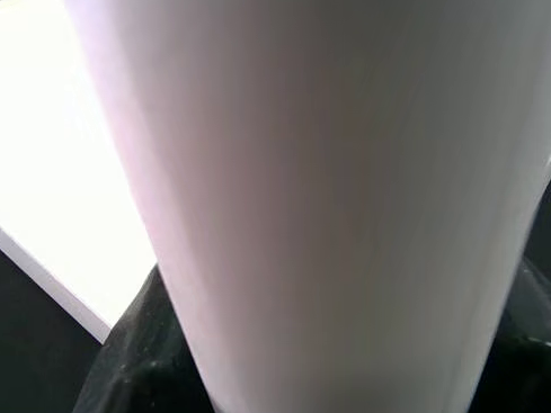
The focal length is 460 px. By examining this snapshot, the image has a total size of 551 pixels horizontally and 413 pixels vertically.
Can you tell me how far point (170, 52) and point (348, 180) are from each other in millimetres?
23

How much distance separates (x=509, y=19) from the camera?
1.65 inches

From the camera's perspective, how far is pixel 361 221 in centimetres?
5.1

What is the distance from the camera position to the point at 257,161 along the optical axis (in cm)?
4.9

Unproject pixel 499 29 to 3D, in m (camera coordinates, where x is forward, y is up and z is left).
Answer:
(0.042, 0.017, -0.021)

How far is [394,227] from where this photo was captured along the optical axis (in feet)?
0.169

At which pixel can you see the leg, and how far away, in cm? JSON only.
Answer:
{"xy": [336, 181], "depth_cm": 4.9}

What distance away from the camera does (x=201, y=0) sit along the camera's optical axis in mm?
42

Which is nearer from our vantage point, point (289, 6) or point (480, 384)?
point (289, 6)

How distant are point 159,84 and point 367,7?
23mm

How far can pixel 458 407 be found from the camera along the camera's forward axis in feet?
0.201

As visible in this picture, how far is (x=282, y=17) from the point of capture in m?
0.041

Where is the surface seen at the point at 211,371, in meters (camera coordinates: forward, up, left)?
(0.061, -0.022, 0.008)

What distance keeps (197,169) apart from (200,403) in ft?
0.106

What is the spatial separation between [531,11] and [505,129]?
12mm

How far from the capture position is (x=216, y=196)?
53 mm
